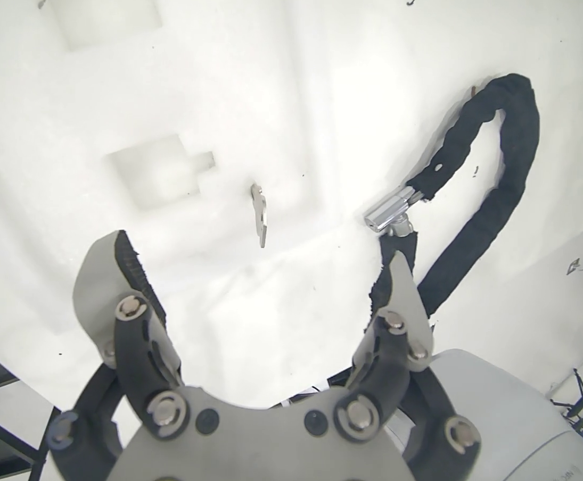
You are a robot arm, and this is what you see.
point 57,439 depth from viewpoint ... 5.4 centimetres.
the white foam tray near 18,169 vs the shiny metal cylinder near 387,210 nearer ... The white foam tray.
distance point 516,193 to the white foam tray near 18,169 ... 43.5 centimetres.
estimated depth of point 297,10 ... 15.6 centimetres.
